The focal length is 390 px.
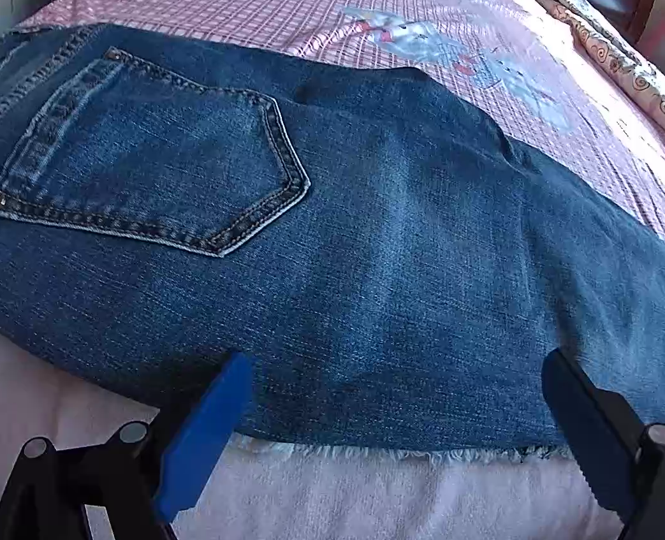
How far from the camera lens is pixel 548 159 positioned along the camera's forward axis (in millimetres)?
260

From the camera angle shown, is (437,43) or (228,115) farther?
(437,43)

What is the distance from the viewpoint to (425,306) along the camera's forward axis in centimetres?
16.7

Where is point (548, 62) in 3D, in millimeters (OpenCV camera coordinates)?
(364, -363, 539)

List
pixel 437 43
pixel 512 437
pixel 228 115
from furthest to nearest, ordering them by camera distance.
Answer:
pixel 437 43
pixel 228 115
pixel 512 437

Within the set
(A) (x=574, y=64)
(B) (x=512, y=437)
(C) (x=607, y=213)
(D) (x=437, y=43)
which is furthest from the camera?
(A) (x=574, y=64)

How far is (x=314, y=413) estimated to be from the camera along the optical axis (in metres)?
0.127

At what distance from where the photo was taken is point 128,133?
0.503 ft

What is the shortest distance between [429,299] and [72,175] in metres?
0.164

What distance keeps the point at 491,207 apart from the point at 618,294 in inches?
4.29

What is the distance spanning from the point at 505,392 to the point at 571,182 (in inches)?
7.41

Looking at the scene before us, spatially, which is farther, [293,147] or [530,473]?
[293,147]

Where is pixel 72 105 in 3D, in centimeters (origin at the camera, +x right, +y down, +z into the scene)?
(-12.4, -7.2, 14.1)

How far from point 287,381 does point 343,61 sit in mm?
256

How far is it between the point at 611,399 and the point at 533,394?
8.2cm

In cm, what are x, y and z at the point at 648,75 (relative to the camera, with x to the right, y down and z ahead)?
(80.0, -50.7, 67.8)

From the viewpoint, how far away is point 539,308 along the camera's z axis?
0.602ft

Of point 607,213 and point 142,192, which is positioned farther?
point 607,213

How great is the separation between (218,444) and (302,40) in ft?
0.953

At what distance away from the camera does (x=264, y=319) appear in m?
0.139

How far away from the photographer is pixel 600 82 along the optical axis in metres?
0.636

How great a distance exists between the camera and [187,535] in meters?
0.108

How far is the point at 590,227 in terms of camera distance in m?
0.231
